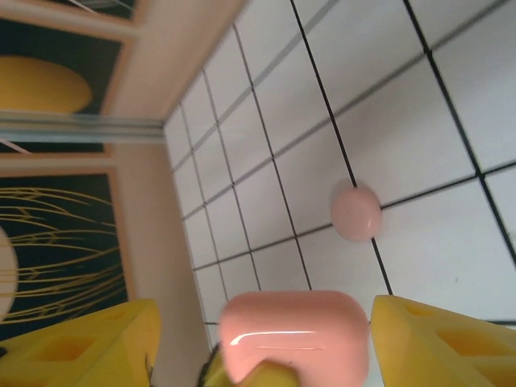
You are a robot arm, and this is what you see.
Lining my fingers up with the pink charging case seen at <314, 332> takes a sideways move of 0.7 inches to the right.
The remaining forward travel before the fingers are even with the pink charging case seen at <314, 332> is 0.5 inches.
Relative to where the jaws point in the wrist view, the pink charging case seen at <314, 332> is 0.9 inches down.
